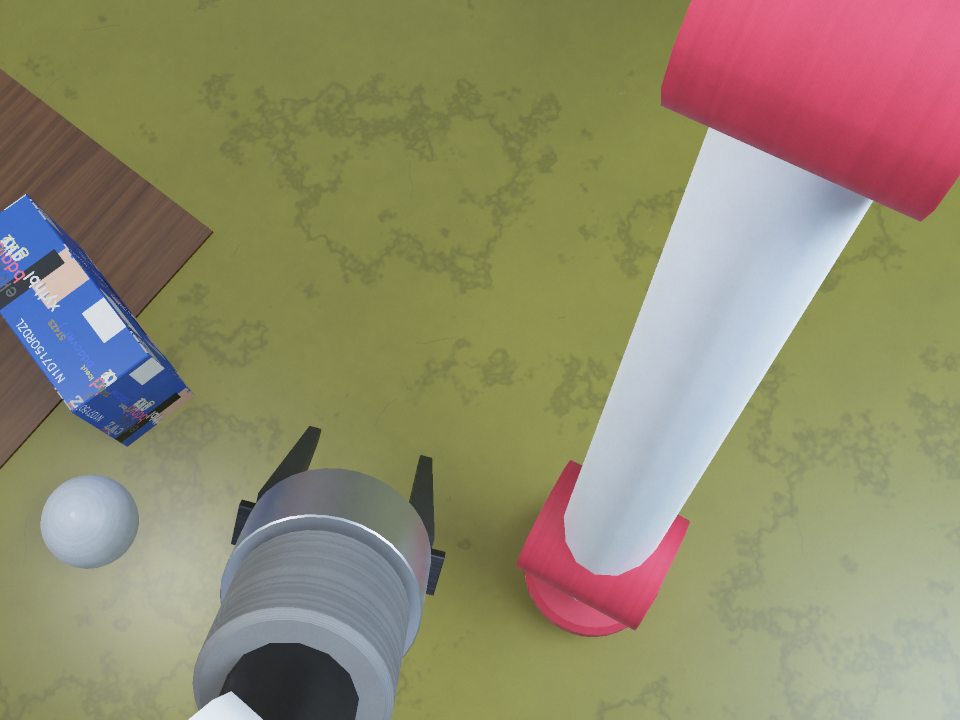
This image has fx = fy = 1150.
Q1. Is pixel (591, 532) in front of pixel (210, 600), as seen from the camera? (yes/no)
A1. Yes.

Q2. What's the depth to the ball at pixel (89, 521)? Tell me briefly.
A2. About 26.5 inches from the camera.

Q3. Estimate how far from the lens the box at pixel (81, 329) is. Tell me briefly.
A3. It's roughly 26.1 inches from the lens.

